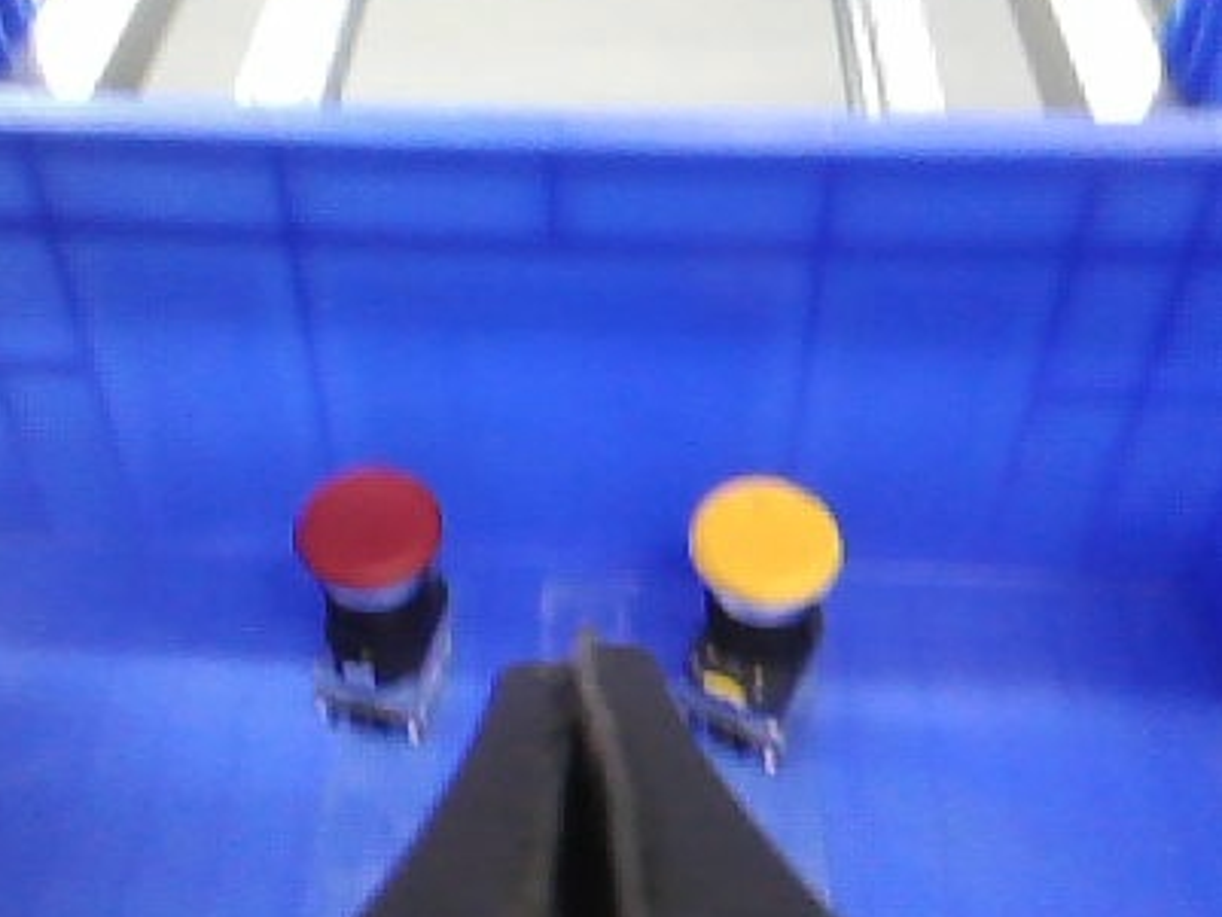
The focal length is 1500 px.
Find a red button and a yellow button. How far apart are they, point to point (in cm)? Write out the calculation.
Red button: pixel (370, 522), depth ≈ 39.1 cm
Yellow button: pixel (763, 543), depth ≈ 38.3 cm
Difference in the image plane ≈ 10.1 cm
Depth difference = 39.1 − 38.3 = 0.8 cm
Total distance = √(difference in the image plane² + depth difference²) = √(10.1² + 0.8²) = 10.1 cm
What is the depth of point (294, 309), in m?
0.411
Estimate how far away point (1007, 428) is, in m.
0.429
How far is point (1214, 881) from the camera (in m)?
0.397
